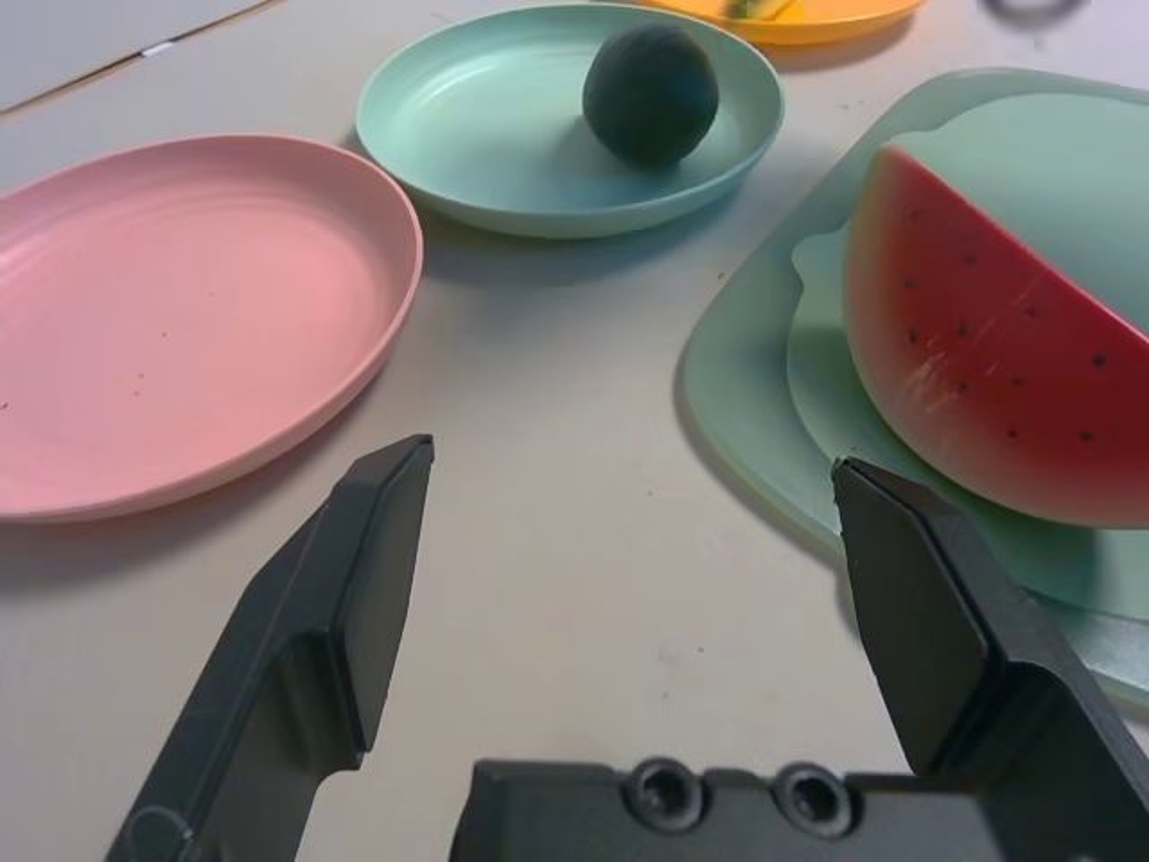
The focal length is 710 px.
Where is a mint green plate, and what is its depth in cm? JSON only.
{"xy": [469, 115], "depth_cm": 34.4}
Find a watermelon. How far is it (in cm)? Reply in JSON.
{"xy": [991, 360], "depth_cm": 18.0}
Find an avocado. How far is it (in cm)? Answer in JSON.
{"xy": [652, 85], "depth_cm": 27.9}
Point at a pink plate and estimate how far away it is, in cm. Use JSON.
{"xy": [205, 291], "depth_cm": 27.0}
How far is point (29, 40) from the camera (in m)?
0.432
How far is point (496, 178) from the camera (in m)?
0.311
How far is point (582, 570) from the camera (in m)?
0.196
